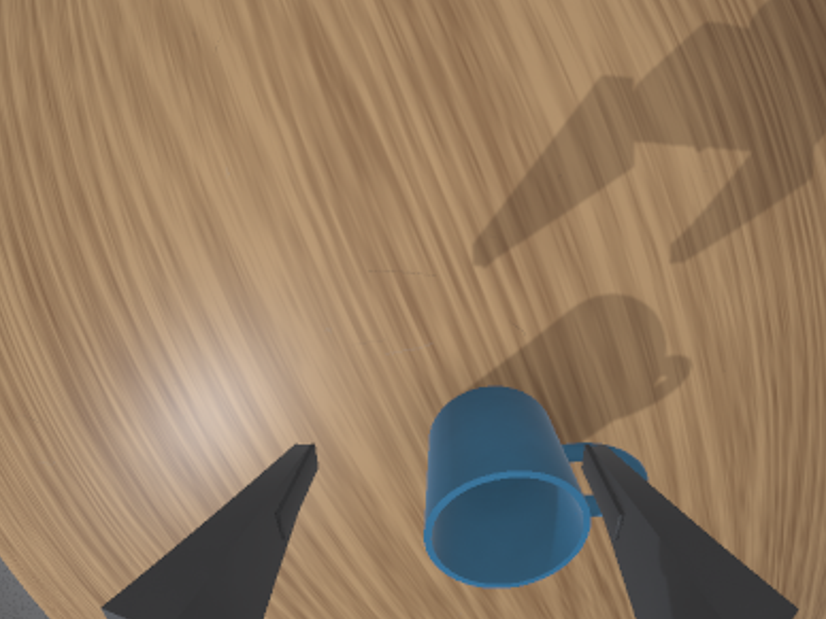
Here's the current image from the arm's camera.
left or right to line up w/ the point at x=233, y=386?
Left.
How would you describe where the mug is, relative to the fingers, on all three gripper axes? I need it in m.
Right 0.03 m / down 0.07 m / forward 0.06 m.
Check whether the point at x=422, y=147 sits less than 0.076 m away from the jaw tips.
No.
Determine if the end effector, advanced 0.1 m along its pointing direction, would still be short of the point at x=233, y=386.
No.
